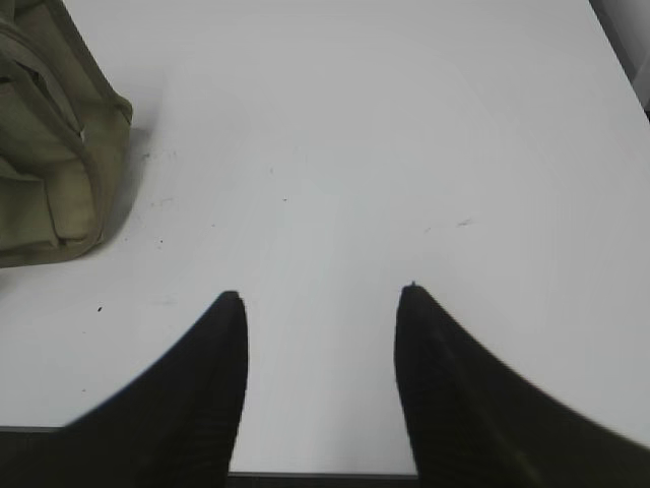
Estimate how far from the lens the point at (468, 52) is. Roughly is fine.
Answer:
51 cm
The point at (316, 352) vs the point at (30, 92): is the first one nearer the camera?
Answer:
no
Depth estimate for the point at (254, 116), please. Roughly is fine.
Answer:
47 cm
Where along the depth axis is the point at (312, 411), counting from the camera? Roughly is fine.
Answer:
33 cm
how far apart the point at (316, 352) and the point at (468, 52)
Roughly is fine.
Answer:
35 cm
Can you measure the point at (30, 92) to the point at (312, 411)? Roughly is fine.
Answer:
26 cm
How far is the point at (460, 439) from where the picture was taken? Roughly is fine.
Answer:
7 cm
